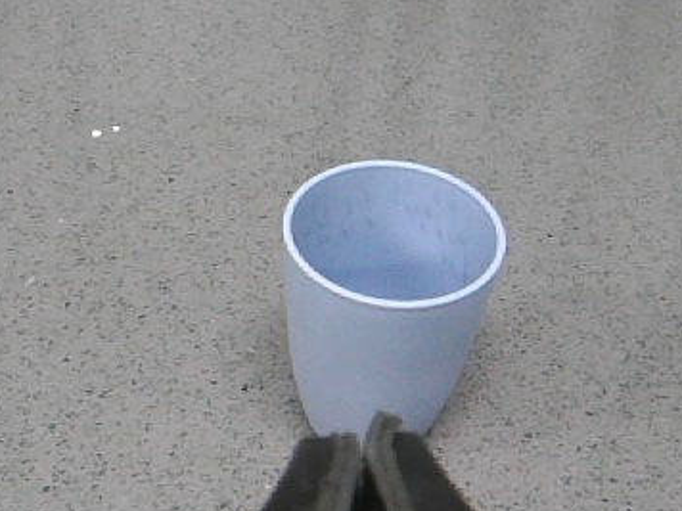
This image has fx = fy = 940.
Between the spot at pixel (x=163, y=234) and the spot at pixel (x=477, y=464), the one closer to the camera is the spot at pixel (x=477, y=464).
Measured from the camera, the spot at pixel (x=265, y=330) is 43.2 cm away.
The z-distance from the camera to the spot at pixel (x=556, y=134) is 56.6 cm.
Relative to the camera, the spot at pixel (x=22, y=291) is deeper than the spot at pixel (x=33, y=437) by 5.9 cm.
